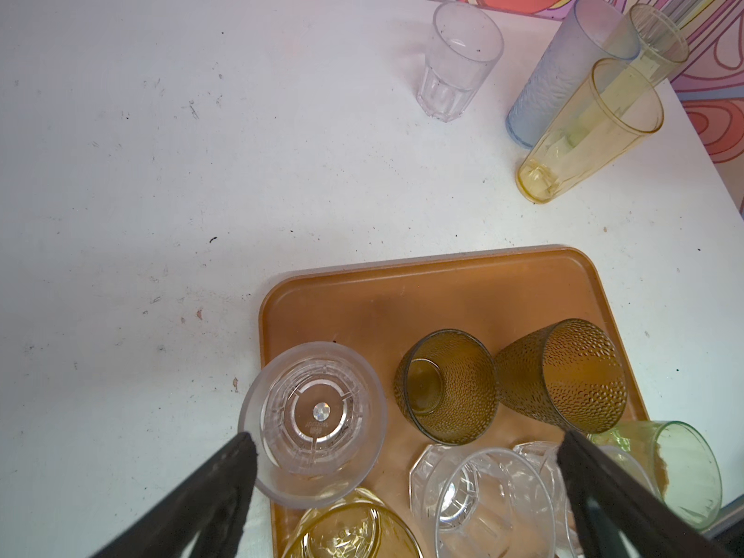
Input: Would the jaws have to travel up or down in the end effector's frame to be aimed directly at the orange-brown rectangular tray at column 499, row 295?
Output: down
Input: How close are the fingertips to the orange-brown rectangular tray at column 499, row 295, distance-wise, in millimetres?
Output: 275
